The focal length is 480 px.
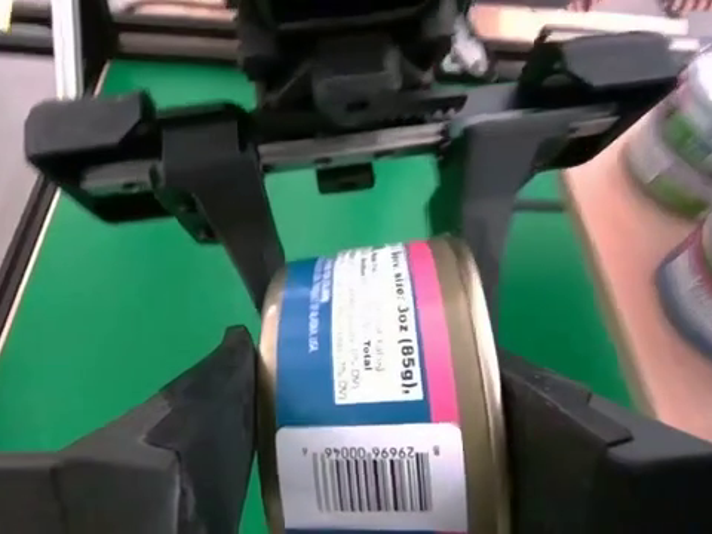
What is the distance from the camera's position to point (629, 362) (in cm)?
26.0

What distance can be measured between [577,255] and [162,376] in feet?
1.247

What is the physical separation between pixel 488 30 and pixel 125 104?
599 mm

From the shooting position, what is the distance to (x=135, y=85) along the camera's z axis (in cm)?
50.8

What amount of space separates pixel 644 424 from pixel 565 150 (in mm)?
129

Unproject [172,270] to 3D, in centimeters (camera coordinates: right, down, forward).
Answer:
(-15.7, 0.3, 39.8)

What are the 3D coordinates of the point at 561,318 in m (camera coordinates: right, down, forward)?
(0.175, 0.044, 0.425)

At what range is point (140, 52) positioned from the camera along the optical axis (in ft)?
1.738

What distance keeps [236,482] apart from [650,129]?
32.8cm

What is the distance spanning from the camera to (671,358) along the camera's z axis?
0.254 m

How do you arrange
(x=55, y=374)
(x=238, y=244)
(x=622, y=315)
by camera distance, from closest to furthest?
(x=238, y=244)
(x=622, y=315)
(x=55, y=374)

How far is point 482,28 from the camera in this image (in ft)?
2.038

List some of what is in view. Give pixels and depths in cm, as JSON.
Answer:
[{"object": "tin", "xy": [376, 387], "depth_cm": 8.3}]

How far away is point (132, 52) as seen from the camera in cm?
52.9

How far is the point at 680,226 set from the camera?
0.307 meters

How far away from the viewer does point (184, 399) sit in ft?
0.230

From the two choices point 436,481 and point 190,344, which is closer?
point 436,481

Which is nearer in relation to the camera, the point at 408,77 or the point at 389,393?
the point at 389,393
